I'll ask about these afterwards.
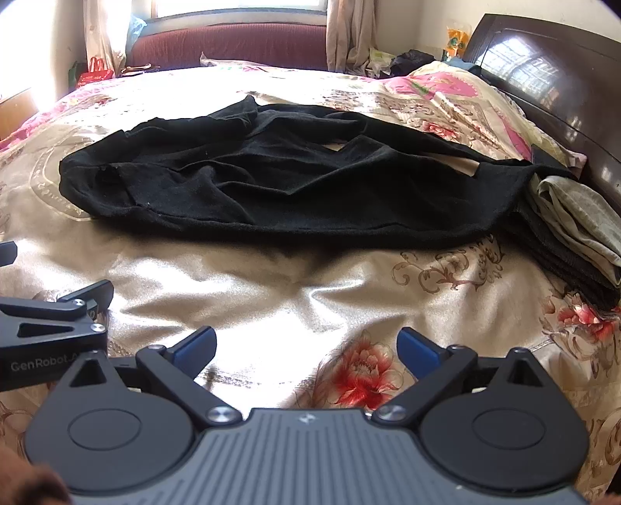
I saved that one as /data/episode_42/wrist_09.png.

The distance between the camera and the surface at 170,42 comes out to 152.0 centimetres.
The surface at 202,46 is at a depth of 159.7 centimetres.
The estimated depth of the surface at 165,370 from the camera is 6.9 centimetres.
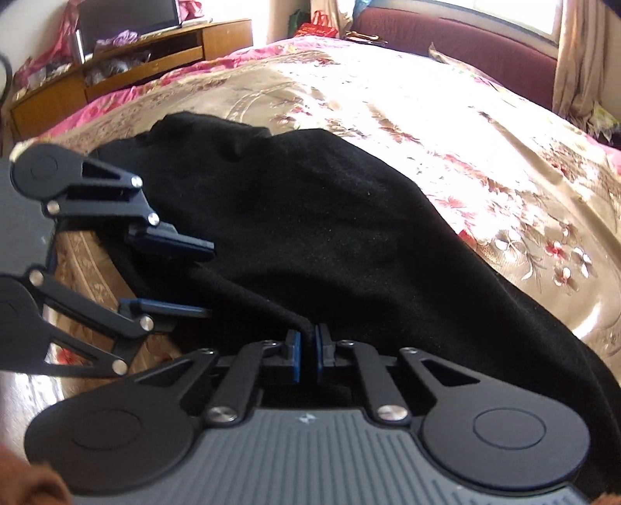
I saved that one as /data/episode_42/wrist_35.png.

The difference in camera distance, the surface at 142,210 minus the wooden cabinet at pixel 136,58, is -79.1 centimetres.
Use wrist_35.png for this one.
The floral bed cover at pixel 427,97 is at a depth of 54.5 centimetres.
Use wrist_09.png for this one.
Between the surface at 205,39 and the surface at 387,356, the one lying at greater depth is the surface at 205,39.
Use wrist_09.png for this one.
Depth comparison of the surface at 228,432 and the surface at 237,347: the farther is the surface at 237,347.
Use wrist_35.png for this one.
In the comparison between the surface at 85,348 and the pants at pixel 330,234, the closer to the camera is the surface at 85,348.
